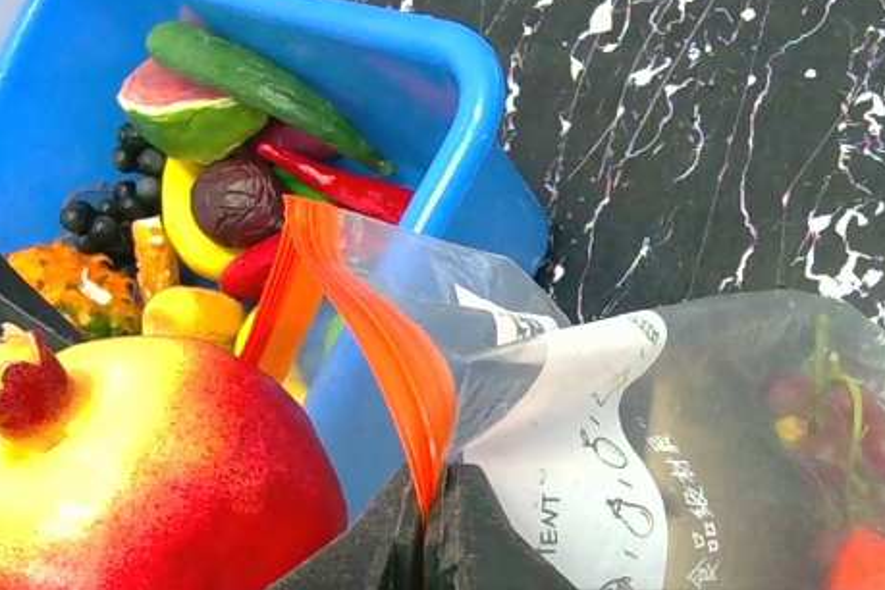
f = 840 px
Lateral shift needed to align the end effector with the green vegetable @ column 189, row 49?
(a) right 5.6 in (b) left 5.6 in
b
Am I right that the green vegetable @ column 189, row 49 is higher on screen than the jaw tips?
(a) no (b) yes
b
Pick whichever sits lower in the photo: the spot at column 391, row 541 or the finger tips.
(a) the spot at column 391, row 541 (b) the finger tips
a
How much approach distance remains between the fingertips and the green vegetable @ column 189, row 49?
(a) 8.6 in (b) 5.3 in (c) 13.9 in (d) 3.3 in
c
